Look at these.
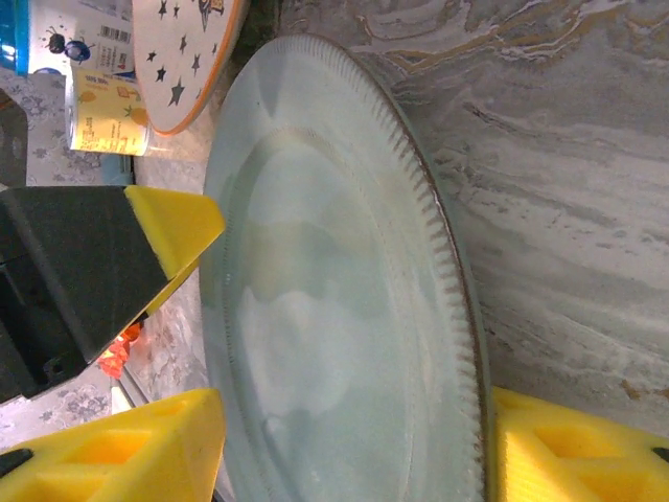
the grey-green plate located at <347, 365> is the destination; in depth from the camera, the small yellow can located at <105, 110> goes closer
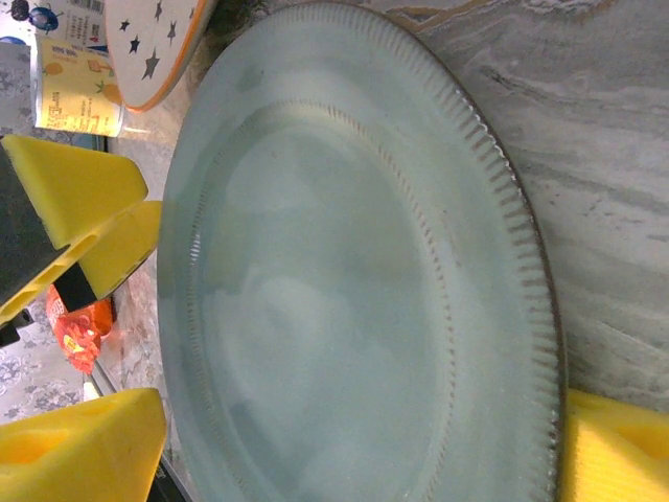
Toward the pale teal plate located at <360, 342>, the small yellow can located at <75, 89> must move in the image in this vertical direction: down.
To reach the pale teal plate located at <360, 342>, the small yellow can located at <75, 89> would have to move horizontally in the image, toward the right.
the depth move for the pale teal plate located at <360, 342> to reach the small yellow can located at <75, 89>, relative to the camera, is farther
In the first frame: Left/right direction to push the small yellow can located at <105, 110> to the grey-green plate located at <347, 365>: right.
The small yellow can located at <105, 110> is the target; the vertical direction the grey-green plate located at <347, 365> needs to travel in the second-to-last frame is up.
